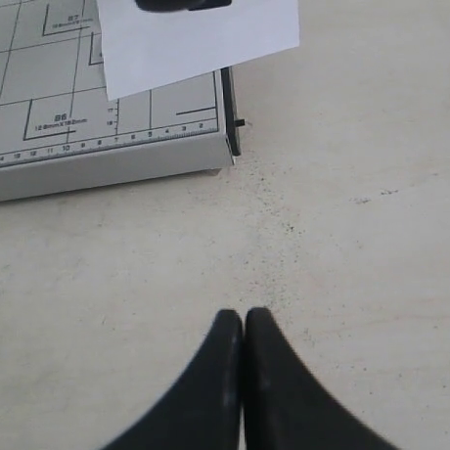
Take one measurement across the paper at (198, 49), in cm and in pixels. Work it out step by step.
True size ≈ 12.1 cm
Endpoints: (102, 49), (285, 49)
Size in pixels = 285 - 102 = 183 px
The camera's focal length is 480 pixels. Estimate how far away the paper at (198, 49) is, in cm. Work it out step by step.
Depth = focal length × true size / size in pixels = 480 × 12.1 / 183 = 31.7 cm
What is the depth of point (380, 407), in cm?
22.5
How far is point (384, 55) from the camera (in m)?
0.329
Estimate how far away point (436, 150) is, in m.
0.286
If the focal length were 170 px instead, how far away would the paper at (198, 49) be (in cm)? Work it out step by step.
Depth = focal length × true size / size in pixels = 170 × 12.1 / 183 = 11.2 cm
